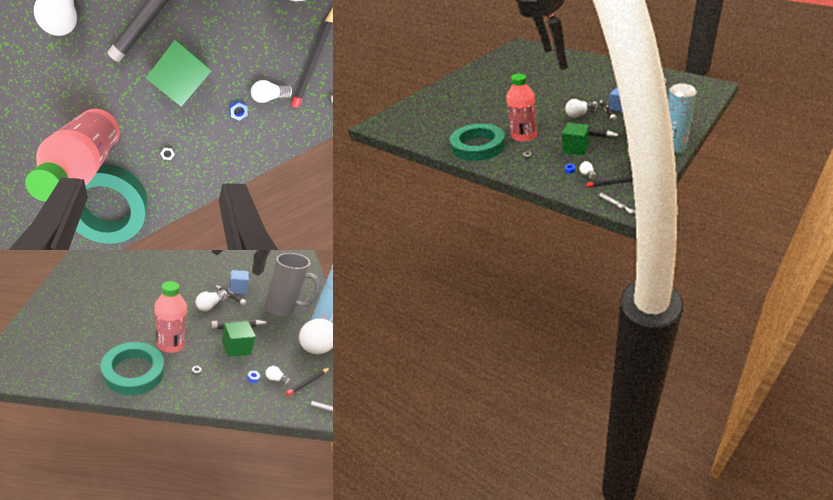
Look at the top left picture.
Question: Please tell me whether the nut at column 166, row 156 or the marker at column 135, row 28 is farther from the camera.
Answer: the nut

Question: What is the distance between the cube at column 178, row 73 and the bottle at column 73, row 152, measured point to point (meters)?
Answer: 0.13 metres

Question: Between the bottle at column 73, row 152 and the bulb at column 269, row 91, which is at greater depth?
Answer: the bulb

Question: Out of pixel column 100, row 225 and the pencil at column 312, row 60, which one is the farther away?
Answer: pixel column 100, row 225

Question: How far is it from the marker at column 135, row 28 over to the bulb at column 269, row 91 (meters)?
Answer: 0.16 metres

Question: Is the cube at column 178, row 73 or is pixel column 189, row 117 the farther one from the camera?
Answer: pixel column 189, row 117

